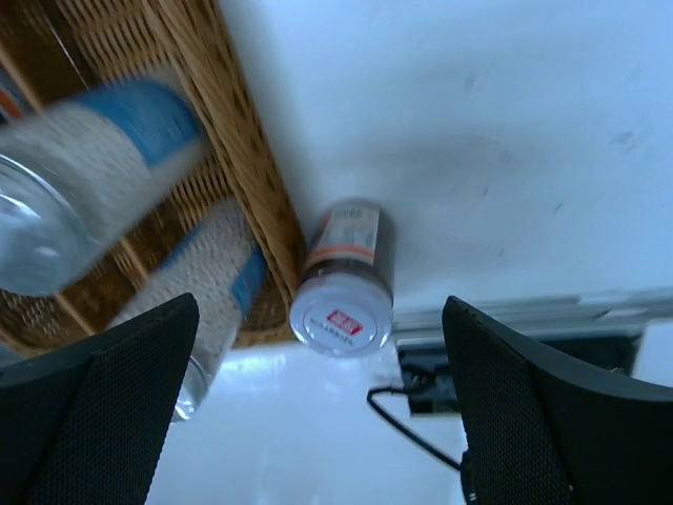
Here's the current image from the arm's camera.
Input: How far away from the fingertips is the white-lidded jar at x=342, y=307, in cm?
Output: roughly 8.7 cm
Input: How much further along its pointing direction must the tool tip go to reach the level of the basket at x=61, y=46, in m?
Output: Something like 0.167 m.
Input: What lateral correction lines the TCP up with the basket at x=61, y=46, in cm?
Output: Should be 15.8 cm left.
